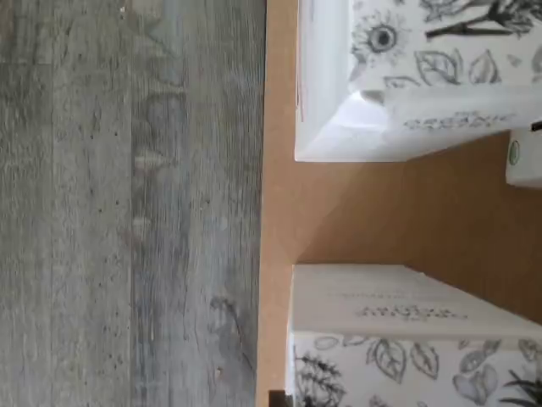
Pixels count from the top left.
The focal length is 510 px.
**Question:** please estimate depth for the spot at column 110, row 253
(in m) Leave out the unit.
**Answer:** 0.370

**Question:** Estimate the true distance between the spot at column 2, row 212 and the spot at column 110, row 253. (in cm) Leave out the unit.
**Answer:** 8.0

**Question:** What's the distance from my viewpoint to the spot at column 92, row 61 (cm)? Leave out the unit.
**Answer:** 36.7

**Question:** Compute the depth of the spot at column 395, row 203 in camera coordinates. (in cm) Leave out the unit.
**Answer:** 30.7

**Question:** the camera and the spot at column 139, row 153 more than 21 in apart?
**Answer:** No

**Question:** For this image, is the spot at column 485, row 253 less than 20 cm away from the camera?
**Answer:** No

